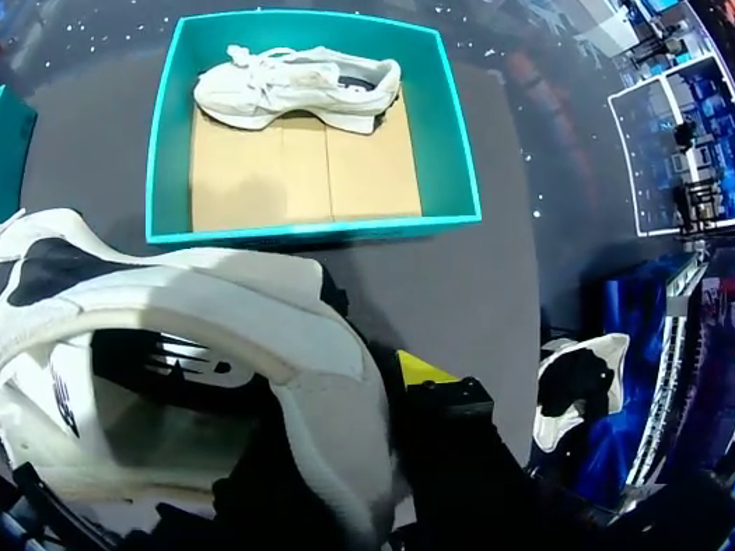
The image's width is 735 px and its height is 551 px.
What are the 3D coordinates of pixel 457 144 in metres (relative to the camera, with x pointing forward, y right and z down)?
(0.345, 0.116, -0.167)

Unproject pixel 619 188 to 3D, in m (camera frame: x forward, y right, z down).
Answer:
(2.003, 2.435, -0.772)

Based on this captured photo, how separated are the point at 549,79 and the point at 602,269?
1.645 m

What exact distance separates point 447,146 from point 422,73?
0.469ft

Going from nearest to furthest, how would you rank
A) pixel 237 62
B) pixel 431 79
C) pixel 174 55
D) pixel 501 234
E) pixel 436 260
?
pixel 174 55
pixel 237 62
pixel 431 79
pixel 436 260
pixel 501 234

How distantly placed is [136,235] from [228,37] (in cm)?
31.2

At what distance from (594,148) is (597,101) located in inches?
33.11

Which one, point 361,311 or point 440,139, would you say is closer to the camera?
point 440,139

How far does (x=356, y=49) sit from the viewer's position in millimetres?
354

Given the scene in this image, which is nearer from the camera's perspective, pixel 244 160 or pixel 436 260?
pixel 244 160

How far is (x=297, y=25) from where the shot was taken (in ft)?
0.936

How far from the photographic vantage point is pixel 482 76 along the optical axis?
1.707ft

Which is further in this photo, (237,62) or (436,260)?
(436,260)

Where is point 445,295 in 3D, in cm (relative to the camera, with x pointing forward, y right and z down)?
(48.4, 13.0, 3.5)

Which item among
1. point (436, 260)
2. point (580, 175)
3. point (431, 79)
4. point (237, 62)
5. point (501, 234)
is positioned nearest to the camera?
point (237, 62)

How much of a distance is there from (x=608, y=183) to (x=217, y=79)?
2911 mm

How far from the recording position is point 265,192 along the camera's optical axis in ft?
1.271

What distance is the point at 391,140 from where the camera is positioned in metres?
0.444

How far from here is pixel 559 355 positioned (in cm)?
105.5

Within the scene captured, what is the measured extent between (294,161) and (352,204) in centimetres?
10.7

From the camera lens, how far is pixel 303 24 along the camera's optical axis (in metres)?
0.285

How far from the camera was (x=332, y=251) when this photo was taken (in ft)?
1.396

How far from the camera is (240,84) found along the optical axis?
0.296 m
